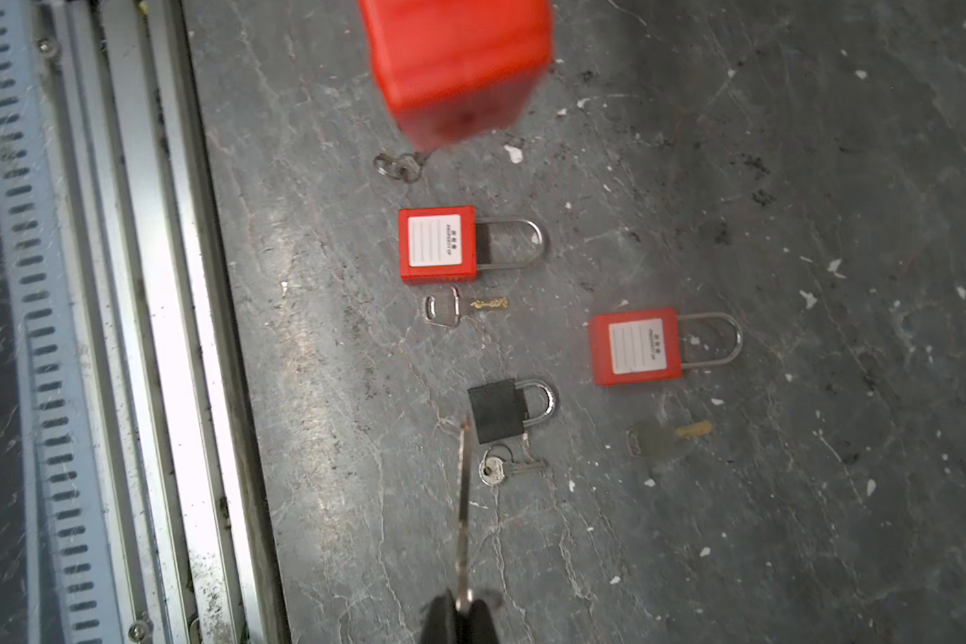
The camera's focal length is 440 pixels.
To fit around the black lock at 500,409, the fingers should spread 3.1 cm.
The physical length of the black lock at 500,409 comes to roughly 5.2 cm.
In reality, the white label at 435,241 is 3.1 cm wide.
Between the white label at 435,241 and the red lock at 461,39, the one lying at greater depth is the white label.
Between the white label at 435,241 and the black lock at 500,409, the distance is 9.9 cm.
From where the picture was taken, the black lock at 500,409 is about 26.0 cm away.
